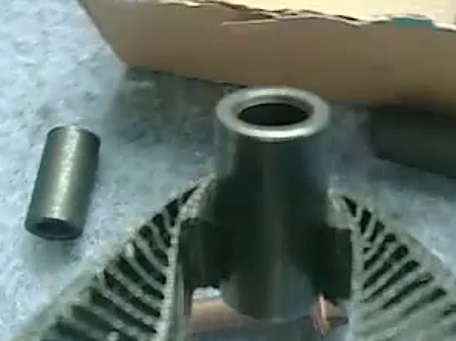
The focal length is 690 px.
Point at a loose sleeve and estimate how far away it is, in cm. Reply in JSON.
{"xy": [63, 182], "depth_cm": 21.9}
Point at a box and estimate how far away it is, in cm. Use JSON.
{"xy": [312, 48], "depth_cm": 21.7}
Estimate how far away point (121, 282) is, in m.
0.095
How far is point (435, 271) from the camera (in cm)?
9.9
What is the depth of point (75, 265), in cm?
21.7
